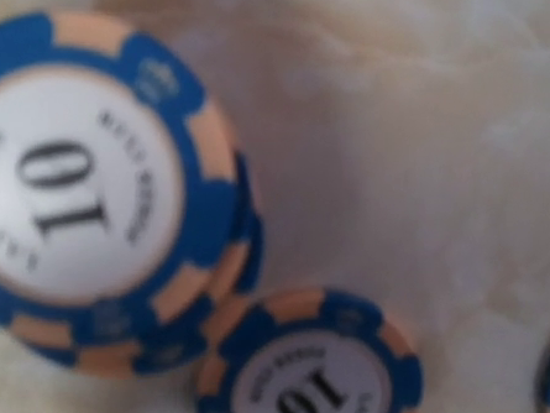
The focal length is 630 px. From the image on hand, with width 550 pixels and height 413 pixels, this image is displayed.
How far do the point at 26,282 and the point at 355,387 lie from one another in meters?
0.061

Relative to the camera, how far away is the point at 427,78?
0.097m

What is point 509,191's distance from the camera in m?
0.103

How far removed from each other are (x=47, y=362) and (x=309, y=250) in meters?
0.049

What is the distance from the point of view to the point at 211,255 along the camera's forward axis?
0.238 feet

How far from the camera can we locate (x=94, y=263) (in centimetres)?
7.2

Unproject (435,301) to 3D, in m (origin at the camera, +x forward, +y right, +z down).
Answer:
(0.107, 0.028, 0.016)

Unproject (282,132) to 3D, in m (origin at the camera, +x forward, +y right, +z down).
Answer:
(0.097, 0.001, -0.011)

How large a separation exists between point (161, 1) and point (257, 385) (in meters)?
0.064

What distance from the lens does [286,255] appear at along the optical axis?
0.102 metres

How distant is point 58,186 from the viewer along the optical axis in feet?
0.225

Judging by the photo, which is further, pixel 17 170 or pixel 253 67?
pixel 253 67

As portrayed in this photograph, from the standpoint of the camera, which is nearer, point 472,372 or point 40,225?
point 40,225

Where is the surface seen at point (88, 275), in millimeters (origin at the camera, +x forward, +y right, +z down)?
(72, -22, 8)

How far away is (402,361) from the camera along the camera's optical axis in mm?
107

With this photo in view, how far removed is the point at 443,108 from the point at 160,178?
0.050m

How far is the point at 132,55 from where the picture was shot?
66 mm

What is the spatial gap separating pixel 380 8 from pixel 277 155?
2.8 centimetres

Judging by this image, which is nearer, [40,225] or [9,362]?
[40,225]

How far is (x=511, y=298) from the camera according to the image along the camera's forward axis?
0.109m

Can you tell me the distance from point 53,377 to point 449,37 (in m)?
0.087
